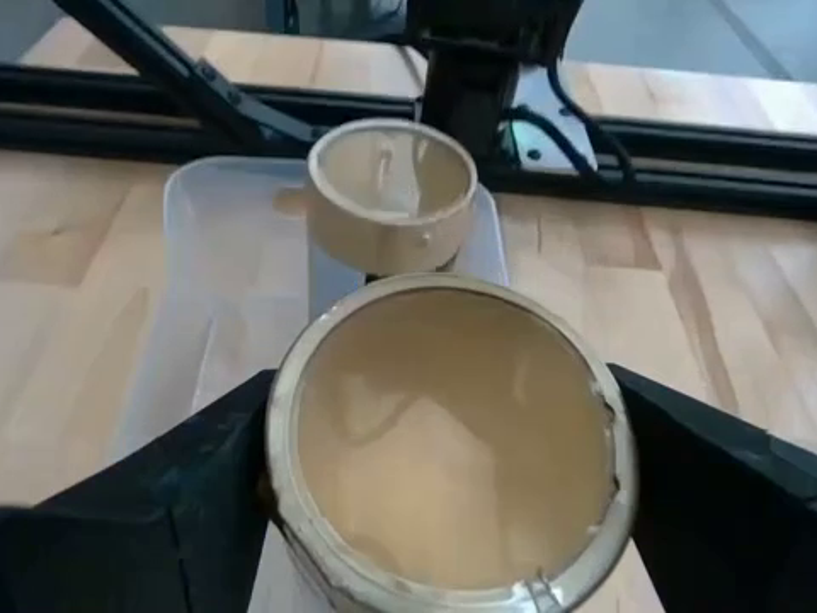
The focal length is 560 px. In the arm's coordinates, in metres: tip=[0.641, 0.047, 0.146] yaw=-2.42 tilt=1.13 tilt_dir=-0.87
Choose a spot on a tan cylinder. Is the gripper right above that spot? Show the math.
Tan cylinder: at (441, 436)
Going straight down, the gripper lands at: (434, 401)
Error right in the picture ≈ -0.002 m
Error up in the picture ≈ -0.016 m
Picture right, in the arm's axes = (cos(yaw), sin(yaw)) = (cos(-2.42), sin(-2.42)) = (-0.751, -0.661)
Picture up, in the arm's axes = (-sin(yaw), cos(yaw)) = (0.661, -0.751)
Move = error right × picture right + error up × picture up = -0.002 × (-0.751, -0.661) + (-0.016) × (0.661, -0.751) = (-0.009, 0.013) m
Goal = tip + move = (0.641, 0.047) + (-0.009, 0.013) = (0.632, 0.060) m
Distance to move = √((-0.009)² + 0.013²) = 0.016 m
Lined up (within 0.02 m)? 0.016 < 0.02, so yes
